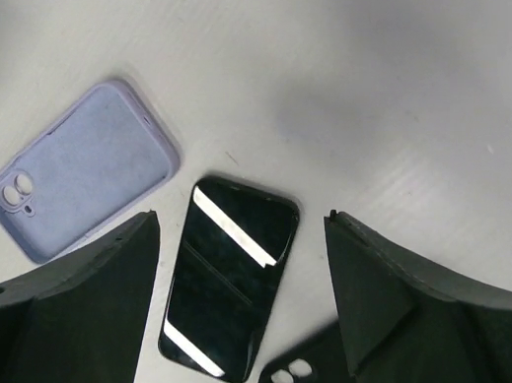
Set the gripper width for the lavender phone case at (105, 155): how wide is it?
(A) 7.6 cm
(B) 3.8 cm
(A) 7.6 cm
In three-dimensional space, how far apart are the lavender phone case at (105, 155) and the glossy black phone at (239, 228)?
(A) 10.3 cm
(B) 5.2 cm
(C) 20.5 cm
(A) 10.3 cm
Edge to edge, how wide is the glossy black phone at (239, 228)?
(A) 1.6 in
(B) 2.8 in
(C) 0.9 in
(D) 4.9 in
(B) 2.8 in
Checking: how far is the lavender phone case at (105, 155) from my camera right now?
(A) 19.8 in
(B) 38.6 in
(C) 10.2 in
(C) 10.2 in
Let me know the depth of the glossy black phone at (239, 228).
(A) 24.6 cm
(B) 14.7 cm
(A) 24.6 cm
